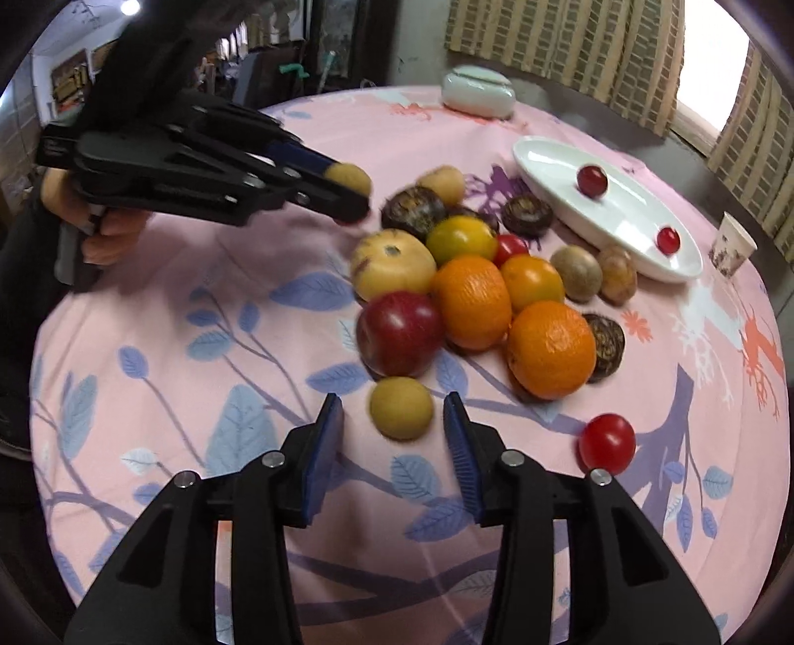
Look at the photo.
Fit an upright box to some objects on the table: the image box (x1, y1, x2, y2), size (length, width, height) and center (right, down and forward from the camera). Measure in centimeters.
1. pale yellow round fruit: [369, 377, 434, 441]; [2.5, 2.1, 2.0]; [0.1, 3.7, 12.2] cm
2. orange fruit: [507, 301, 596, 400]; [4.2, 3.4, 4.0]; [6.8, 1.8, 13.1] cm

